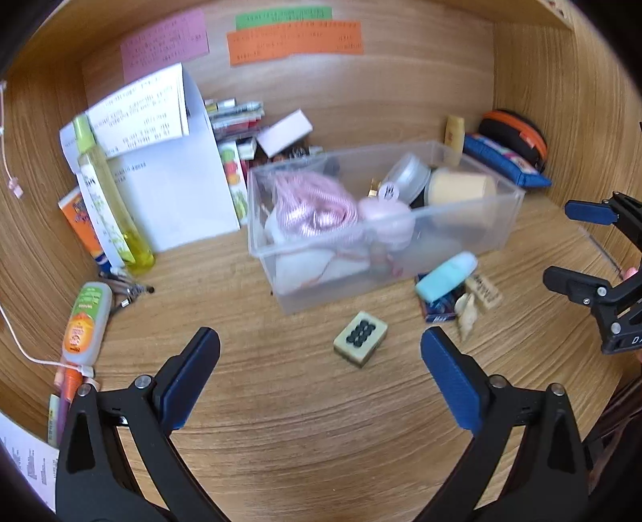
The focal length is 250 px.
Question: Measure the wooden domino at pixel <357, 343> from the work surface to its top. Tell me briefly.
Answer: Its top is 1.7 centimeters up.

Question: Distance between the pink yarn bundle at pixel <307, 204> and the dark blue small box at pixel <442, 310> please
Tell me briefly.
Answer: The distance is about 13.6 centimeters.

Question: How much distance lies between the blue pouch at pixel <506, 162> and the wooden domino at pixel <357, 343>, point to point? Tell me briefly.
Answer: Around 37.7 centimeters, point to point.

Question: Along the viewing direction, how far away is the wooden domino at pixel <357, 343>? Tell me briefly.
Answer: Estimated at 15.7 centimeters.

